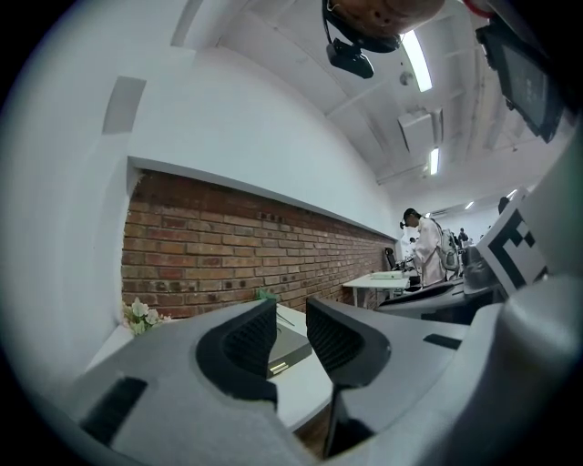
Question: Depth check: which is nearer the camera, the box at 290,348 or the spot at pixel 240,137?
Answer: the box at 290,348

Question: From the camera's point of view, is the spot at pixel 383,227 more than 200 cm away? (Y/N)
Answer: Y

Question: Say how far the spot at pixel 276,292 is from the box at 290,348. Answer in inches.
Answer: 21.9 in

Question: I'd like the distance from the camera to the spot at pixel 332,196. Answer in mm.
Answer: 1248 mm

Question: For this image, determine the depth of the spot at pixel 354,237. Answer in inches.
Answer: 69.6 in

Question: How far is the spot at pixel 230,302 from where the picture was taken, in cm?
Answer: 63.1 cm

